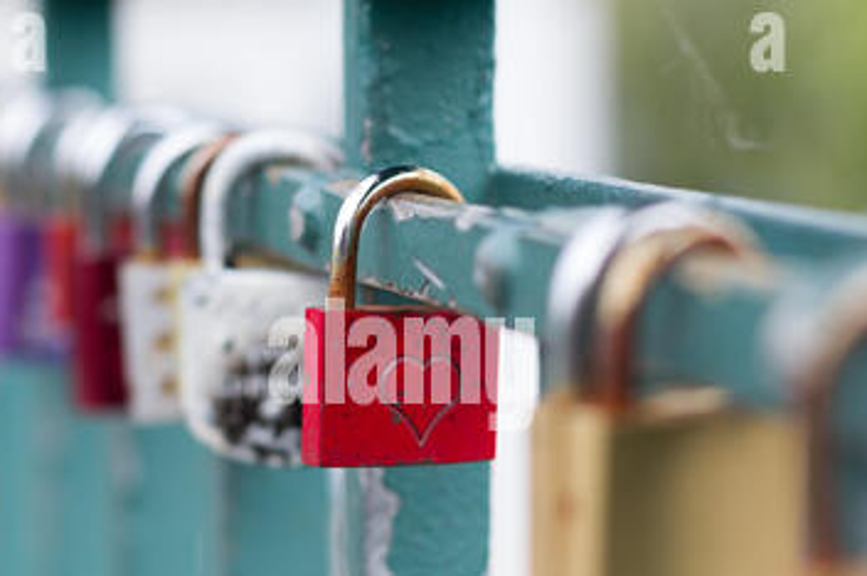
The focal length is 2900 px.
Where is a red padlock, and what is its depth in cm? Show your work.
Pixel: (395, 363)
Endpoints: (370, 178), (407, 464)
Size in the image = sqrt((407 - 370)^2 + (464 - 178)^2) = 288 px
Real size: about 5.3 cm
Distance = focal length * real size / size in the image = 2900 * 5.3 / 288 = 53.4 cm
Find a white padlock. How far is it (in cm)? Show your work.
Pixel: (247, 321)
Endpoints: (240, 461), (259, 131)
Size in the image = sqrt((259 - 240)^2 + (461 - 131)^2) = 331 px
Real size: about 7.1 cm
Distance = focal length * real size / size in the image = 2900 * 7.1 / 331 = 62.2 cm
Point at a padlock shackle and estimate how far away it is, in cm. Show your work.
Pixel: (621, 308)
Endpoints: (550, 385), (685, 203)
Size in the image = sqrt((685 - 550)^2 + (385 - 203)^2) = 227 px
Real size: about 3.3 cm
Distance = focal length * real size / size in the image = 2900 * 3.3 / 227 = 42.2 cm
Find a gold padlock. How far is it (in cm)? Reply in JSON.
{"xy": [656, 466], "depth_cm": 41.7}
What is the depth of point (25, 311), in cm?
89.9
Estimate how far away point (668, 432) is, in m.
0.415
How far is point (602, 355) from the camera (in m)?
0.420
